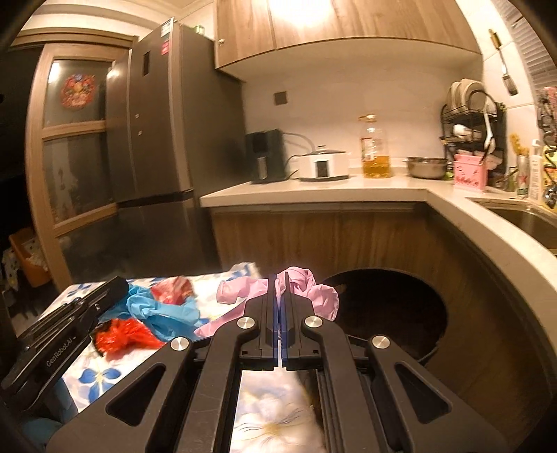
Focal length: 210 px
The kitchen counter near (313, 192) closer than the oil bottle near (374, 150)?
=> Yep
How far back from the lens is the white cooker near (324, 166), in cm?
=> Looks like 99.2 centimetres.
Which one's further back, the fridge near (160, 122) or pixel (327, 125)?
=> The farther one is pixel (327, 125).
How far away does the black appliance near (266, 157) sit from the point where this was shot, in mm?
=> Its depth is about 1147 millimetres.
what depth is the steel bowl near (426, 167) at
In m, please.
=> 0.872 metres from the camera.
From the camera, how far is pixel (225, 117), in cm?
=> I'd estimate 114.3 centimetres.
